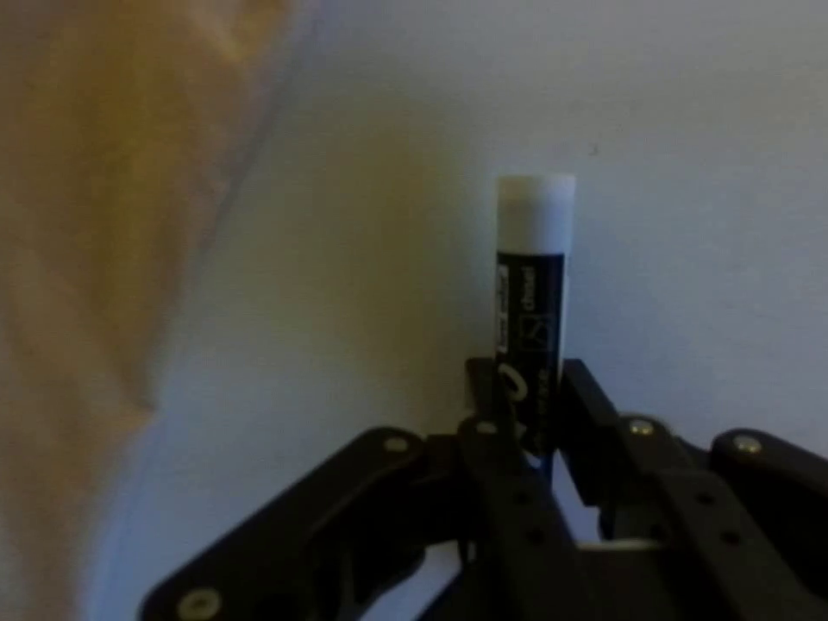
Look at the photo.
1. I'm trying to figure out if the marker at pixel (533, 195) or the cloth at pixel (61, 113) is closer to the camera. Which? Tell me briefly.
The marker is the nearer one.
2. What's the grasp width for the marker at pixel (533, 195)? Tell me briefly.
0.6 inches wide.
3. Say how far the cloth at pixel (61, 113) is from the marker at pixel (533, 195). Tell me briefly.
Best guess: 5.1 inches.
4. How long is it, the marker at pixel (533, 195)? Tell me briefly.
I'd say 2.7 inches.
